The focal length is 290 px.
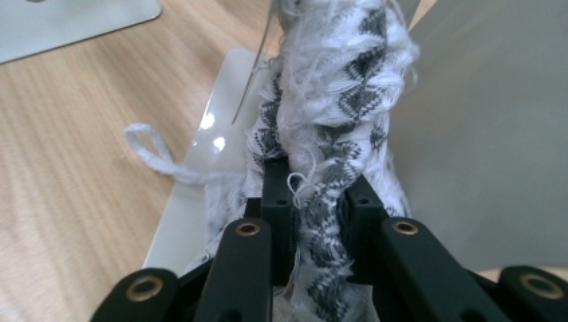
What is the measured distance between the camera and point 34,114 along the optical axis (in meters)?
0.107

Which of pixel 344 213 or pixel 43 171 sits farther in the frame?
pixel 43 171

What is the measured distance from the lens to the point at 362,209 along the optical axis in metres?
0.075

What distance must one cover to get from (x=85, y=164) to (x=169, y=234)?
0.040 m

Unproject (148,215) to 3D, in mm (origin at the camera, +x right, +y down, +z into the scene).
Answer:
(-50, 20, 107)

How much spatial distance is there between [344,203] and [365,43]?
4.4cm

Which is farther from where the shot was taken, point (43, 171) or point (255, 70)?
point (255, 70)

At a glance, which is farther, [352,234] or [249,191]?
[249,191]

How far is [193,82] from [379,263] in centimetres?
11.4

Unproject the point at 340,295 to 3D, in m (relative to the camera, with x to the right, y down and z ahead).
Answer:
(0.015, 0.035, 0.076)

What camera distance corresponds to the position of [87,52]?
0.126m

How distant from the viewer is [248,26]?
0.170 metres

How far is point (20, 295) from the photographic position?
85mm

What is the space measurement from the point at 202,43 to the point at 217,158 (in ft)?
0.220

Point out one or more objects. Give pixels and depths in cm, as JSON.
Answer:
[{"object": "frayed black-and-white woven cloth", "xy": [328, 134], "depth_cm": 8.4}]

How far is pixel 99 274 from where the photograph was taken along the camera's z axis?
0.307 feet

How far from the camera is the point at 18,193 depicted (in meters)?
0.095

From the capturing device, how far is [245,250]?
2.42 inches
